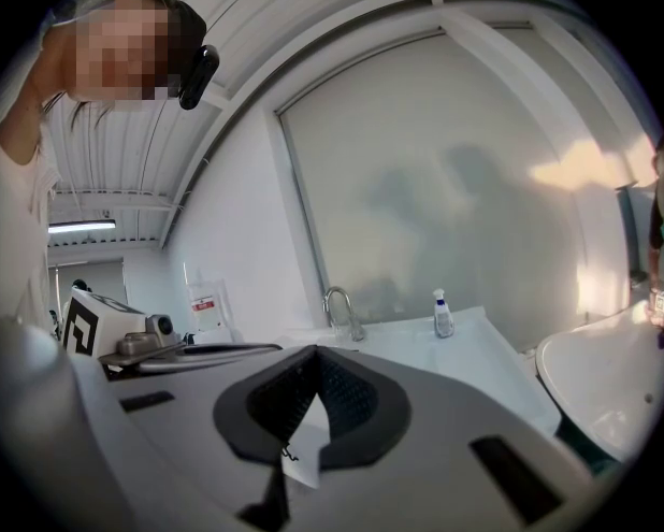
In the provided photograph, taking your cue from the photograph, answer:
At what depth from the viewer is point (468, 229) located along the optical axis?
0.551 m

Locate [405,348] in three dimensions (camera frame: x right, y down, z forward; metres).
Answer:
(0.229, 0.254, 0.447)

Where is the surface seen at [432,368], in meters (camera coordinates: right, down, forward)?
(0.243, 0.242, 0.318)

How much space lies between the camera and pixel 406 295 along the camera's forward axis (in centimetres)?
68.8

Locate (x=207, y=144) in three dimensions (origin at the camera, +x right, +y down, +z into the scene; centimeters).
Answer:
(-113.5, -114.2, 106.9)

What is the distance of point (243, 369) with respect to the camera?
0.066m

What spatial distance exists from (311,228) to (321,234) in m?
0.081

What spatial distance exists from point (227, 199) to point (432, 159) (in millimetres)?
1346

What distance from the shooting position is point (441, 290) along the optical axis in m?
0.458

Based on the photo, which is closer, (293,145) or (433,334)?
(433,334)

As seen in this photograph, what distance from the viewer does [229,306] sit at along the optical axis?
1171 millimetres

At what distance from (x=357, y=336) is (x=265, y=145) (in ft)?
3.868

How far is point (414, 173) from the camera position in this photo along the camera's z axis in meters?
0.634

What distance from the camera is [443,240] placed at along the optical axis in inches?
23.82

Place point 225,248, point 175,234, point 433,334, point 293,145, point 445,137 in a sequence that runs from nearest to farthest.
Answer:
1. point 433,334
2. point 445,137
3. point 293,145
4. point 225,248
5. point 175,234

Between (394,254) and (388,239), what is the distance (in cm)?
7.4

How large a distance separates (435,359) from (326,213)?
78.6cm

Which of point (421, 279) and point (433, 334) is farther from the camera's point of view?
point (421, 279)

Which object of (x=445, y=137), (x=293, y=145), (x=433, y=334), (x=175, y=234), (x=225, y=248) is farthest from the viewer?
(x=175, y=234)

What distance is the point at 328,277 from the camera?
0.871 metres

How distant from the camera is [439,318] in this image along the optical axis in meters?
0.442

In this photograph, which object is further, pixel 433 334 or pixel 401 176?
pixel 401 176

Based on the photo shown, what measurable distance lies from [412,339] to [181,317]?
3.451 m
